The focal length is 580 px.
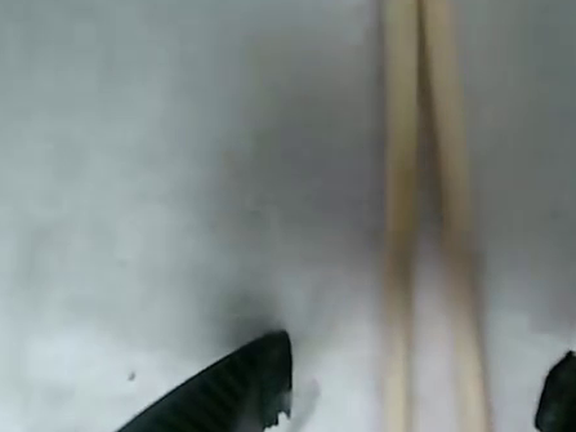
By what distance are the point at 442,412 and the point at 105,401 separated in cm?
8.1

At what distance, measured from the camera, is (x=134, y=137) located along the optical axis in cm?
11.2

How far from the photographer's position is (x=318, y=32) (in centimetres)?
10.7

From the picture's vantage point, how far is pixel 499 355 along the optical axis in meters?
0.136

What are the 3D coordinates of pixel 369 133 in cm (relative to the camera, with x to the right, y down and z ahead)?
(1.6, -1.7, 11.8)

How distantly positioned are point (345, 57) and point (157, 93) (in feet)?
0.116

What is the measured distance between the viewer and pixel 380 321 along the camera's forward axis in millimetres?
132

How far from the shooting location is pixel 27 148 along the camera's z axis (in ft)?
0.372

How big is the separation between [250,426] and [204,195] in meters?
0.045

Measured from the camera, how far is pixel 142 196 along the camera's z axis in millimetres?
118

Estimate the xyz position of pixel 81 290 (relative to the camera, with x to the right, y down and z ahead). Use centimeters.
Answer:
(-4.3, 1.6, 12.3)

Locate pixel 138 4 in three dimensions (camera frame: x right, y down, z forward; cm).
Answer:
(-2.6, -3.6, 10.5)

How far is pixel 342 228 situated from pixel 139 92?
0.048 m

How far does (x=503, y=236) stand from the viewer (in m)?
0.126

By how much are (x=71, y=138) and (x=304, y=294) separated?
57 millimetres

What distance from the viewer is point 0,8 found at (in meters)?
0.105

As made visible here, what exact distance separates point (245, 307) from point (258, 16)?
60 mm

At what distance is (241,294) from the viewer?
12.6 centimetres
